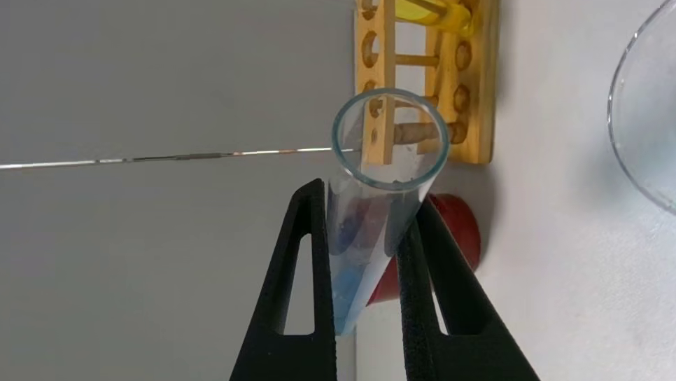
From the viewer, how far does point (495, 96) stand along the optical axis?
1.035ft

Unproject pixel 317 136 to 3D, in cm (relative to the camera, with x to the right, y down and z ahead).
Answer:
(-2.3, -6.0, 50.4)

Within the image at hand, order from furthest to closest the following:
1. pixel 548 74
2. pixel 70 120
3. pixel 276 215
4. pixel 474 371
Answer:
pixel 276 215, pixel 70 120, pixel 548 74, pixel 474 371

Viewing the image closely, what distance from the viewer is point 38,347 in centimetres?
42.0

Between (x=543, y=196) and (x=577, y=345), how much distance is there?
0.300ft

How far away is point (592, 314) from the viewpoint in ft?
0.853

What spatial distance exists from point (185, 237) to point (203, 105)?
0.137 meters

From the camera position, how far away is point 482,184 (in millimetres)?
334

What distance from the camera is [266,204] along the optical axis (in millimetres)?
492

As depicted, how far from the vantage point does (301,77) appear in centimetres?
48.5

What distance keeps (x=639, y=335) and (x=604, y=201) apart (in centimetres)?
7.2

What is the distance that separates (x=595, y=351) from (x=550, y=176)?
0.343 ft

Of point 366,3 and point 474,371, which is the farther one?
point 366,3

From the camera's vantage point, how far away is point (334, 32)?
492 millimetres

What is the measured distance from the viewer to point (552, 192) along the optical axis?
0.916 feet

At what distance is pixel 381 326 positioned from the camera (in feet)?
1.646

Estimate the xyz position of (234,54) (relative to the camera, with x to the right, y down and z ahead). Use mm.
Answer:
(-103, -135, 452)

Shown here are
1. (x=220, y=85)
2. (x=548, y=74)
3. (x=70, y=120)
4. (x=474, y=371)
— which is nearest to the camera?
(x=474, y=371)

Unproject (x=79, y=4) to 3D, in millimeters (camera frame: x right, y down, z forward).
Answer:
(-225, -162, 388)

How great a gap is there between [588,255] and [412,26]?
0.240 meters

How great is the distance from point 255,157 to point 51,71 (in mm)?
199

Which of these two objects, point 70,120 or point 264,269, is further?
point 264,269

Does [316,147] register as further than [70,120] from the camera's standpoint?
Yes
